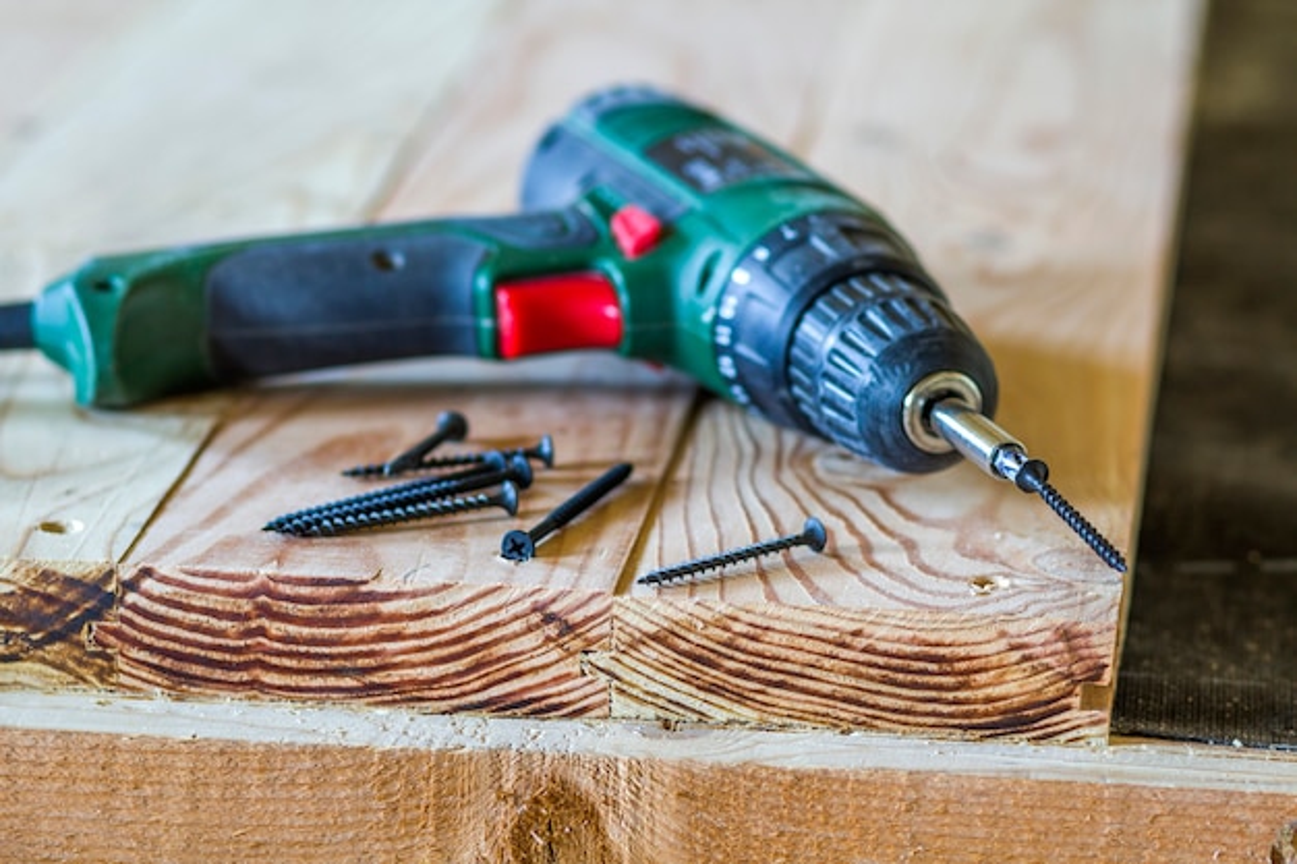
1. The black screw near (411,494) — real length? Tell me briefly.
About 2.2 in, I think.
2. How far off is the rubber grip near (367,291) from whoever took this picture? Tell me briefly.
It's roughly 24.3 in from the lens.
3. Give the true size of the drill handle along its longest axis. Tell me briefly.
5.0 in, roughly.
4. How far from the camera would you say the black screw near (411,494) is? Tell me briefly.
The black screw near (411,494) sits about 22.1 in away.
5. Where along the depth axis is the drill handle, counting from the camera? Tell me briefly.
I'd estimate 24.2 in.
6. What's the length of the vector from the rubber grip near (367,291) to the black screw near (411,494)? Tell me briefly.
Approximately 2.8 in.
